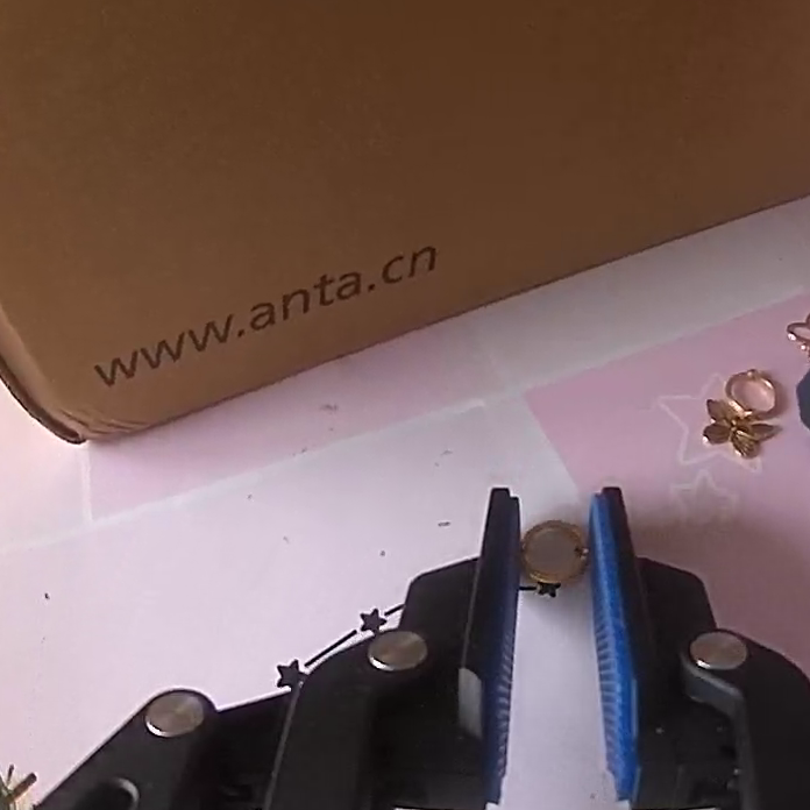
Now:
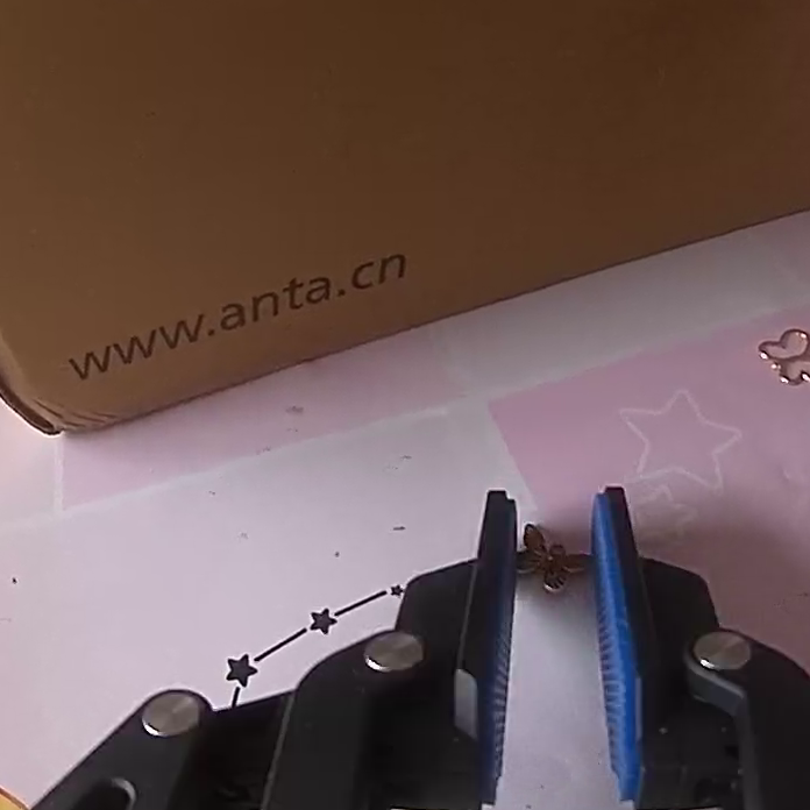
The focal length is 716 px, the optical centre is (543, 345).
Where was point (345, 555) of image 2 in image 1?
[390, 554]
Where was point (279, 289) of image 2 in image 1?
[310, 285]
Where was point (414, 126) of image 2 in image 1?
[447, 117]
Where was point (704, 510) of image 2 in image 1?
[746, 493]
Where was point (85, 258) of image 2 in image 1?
[112, 263]
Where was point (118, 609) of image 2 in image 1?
[159, 620]
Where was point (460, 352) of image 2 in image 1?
[492, 343]
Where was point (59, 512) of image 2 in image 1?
[91, 523]
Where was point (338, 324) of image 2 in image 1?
[369, 319]
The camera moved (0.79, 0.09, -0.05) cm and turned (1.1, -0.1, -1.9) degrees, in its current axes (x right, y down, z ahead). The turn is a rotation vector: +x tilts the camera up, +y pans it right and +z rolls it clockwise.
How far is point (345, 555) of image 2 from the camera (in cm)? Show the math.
Match in image 1: (390, 554)
Lens distortion: too large to triangulate
Depth ≈ 12.6 cm
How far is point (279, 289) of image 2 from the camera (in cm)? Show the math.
Match in image 1: (310, 285)
Lens distortion: too large to triangulate
Depth ≈ 13.9 cm
